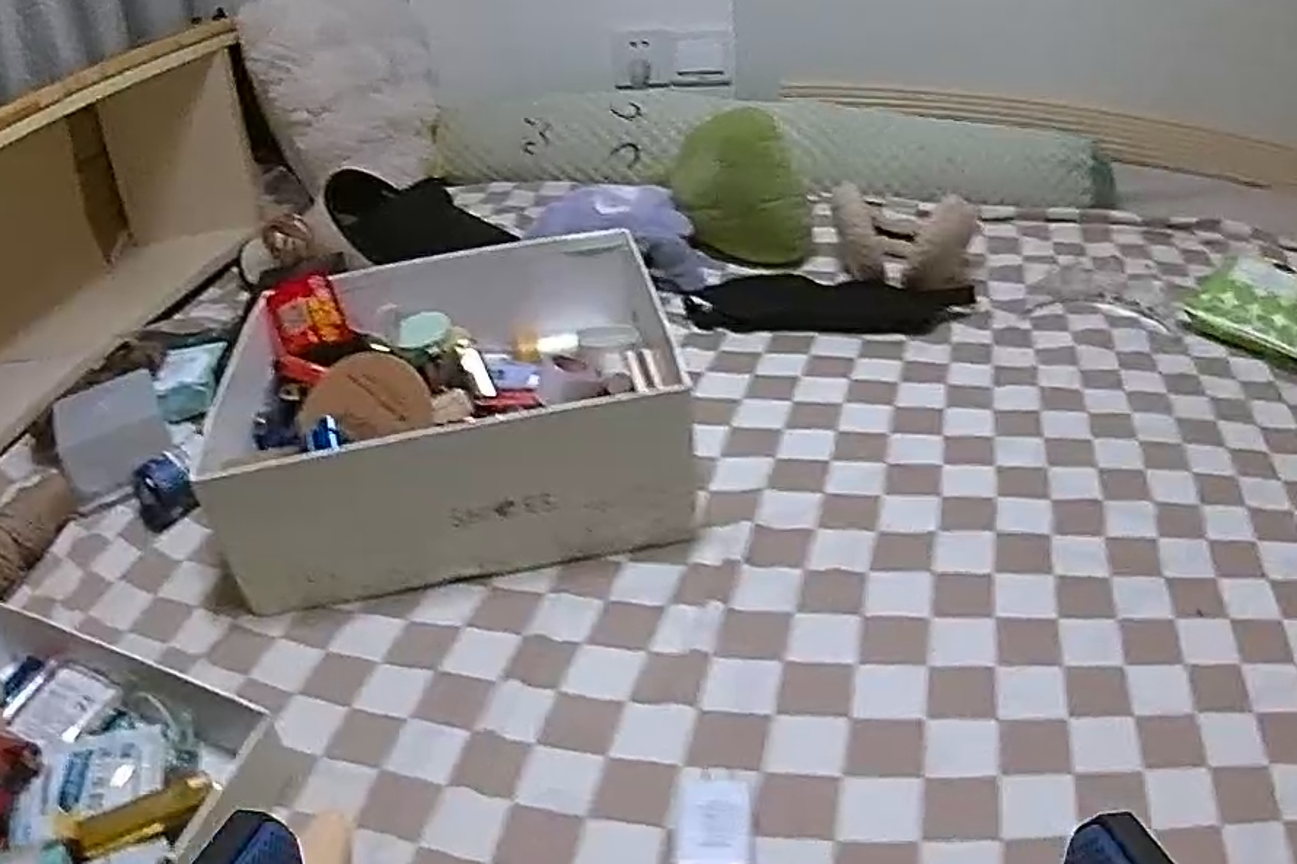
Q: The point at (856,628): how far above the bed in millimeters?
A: The point at (856,628) is 0mm above the bed.
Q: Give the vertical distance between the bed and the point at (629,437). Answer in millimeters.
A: Relative to the bed, the height of the point at (629,437) is 80mm.
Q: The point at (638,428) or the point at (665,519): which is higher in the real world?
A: Of the point at (638,428) and the point at (665,519), the point at (638,428) is higher.
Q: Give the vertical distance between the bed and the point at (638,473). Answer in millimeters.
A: Measured up from the bed, the point at (638,473) is at 54mm.
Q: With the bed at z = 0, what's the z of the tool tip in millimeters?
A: To bring its tips level with the bed, the hand must descend 250mm.
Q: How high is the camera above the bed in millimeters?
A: The lens's height over the bed is 362mm.
